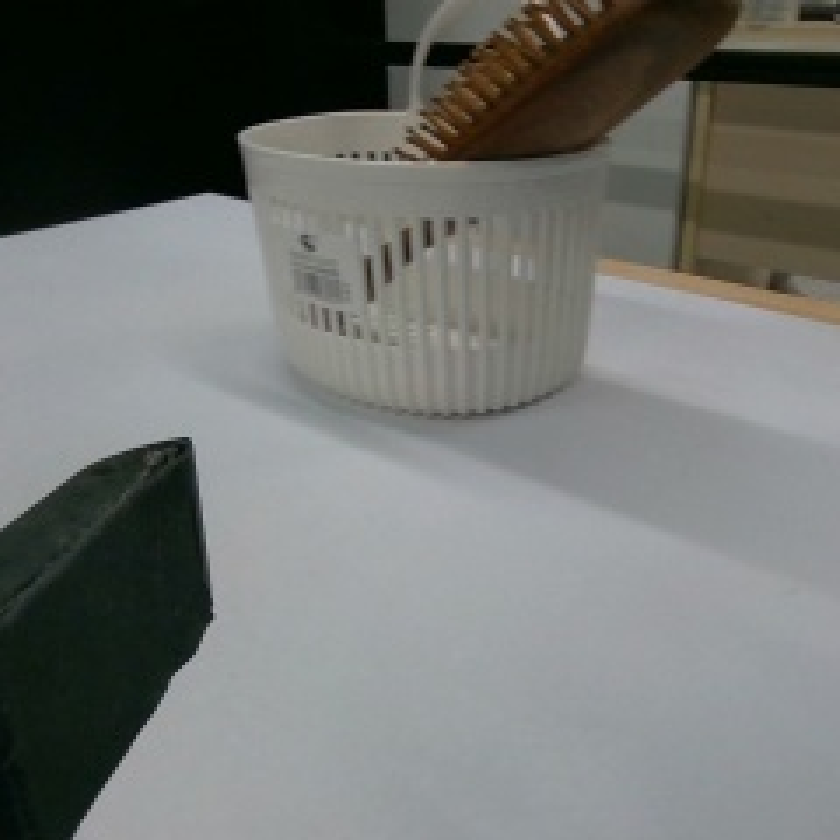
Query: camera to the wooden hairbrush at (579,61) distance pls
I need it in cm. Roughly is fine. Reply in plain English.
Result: Looking through the camera, the wooden hairbrush at (579,61) is about 22 cm away.
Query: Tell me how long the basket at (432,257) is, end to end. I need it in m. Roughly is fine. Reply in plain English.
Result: The longest visible dimension of the basket at (432,257) is 0.13 m.
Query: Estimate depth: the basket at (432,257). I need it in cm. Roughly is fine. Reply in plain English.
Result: The distance from the camera to the basket at (432,257) is 27 cm.
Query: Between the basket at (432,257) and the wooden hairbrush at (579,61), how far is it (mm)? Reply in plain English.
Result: The wooden hairbrush at (579,61) and the basket at (432,257) are 83 mm apart.
